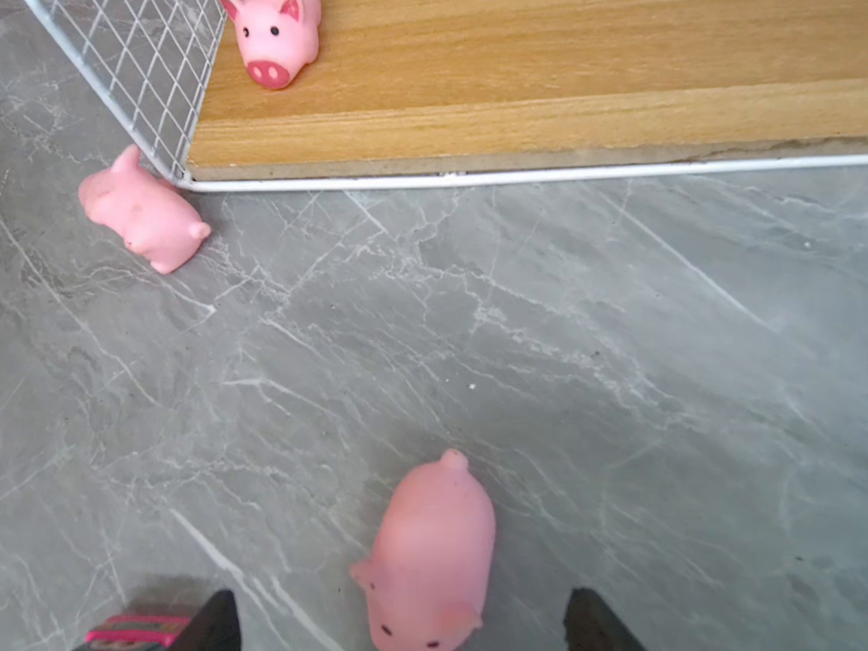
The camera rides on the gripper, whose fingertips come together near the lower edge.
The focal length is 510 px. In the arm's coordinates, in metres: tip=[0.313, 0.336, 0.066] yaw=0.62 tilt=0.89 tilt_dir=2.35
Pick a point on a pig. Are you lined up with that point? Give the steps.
Pig: at (424, 569)
Where the gripper would land if it went straight down: (418, 604)
Error right in the picture: about 0.002 m
Error up in the picture: about 0.007 m
Picture right, in the arm's axes = (cos(yaw), sin(yaw)) = (cos(0.62), sin(0.62)) = (0.814, 0.581)
Picture up, in the arm's axes = (-sin(yaw), cos(yaw)) = (-0.581, 0.814)
Move = error right * picture right + error up * picture up = 0.002 * (0.814, 0.581) + 0.007 * (-0.581, 0.814) = (-0.002, 0.007) m
Goal = tip + move = (0.313, 0.336) + (-0.002, 0.007) = (0.311, 0.343) m
Length of the move = sqrt((-0.002)^2 + 0.007^2) = 0.007 m
Lined up (within 0.02 m)? 0.007 < 0.02, so yes
